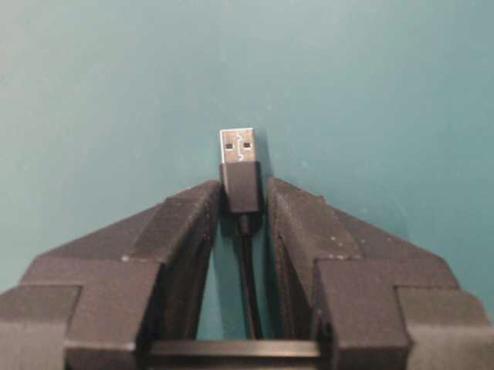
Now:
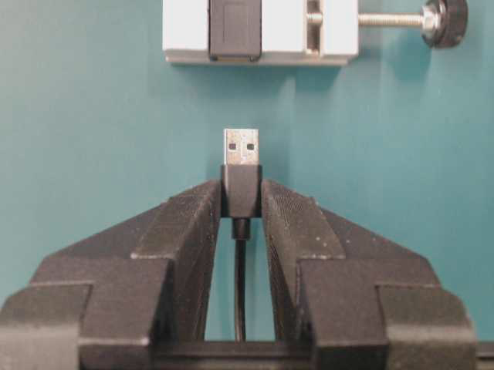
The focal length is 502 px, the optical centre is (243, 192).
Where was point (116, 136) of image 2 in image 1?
out of view
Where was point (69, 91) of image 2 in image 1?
out of view
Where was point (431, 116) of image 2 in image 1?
out of view
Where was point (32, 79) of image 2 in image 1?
out of view
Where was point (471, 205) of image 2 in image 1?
out of view
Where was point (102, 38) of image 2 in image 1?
out of view
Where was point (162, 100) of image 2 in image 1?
out of view
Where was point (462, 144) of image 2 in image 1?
out of view
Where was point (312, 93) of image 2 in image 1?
out of view
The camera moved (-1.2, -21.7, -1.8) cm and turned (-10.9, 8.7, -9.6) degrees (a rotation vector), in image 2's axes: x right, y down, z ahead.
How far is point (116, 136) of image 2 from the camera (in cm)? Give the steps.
Same point in image 1: out of view, so can't triangulate
Depth by eye ≈ 14.6 cm
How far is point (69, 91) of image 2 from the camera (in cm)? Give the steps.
Same point in image 1: out of view, so can't triangulate
Depth by eye ≈ 14.5 cm
